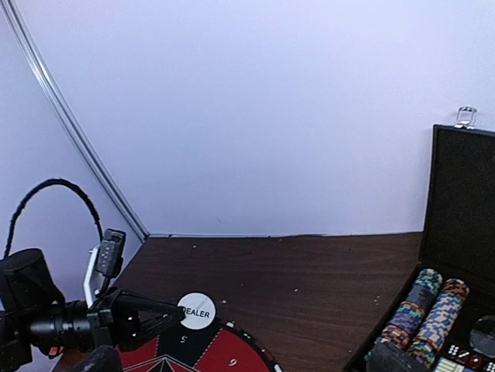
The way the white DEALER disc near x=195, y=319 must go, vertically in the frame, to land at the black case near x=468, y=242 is up.
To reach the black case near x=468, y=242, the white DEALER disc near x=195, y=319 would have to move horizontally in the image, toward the right.
